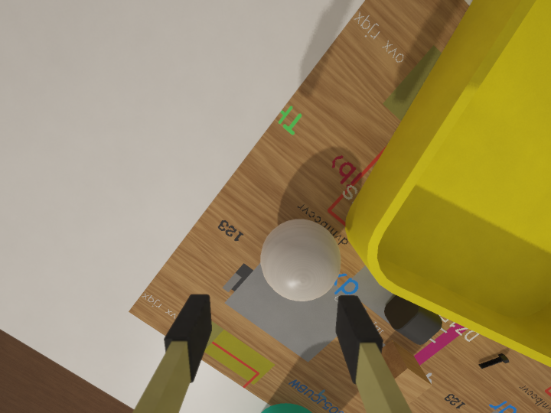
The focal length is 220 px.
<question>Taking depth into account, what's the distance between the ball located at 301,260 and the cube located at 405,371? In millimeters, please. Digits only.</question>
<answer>145</answer>
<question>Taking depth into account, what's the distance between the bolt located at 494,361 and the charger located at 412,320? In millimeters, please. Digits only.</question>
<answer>116</answer>
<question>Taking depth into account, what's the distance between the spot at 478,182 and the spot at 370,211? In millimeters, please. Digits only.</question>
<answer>96</answer>
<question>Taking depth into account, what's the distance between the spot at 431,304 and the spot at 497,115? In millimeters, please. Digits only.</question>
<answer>138</answer>
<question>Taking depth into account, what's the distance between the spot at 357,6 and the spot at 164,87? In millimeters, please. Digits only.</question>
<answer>143</answer>
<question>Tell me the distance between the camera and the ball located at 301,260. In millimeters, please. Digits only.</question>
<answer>132</answer>
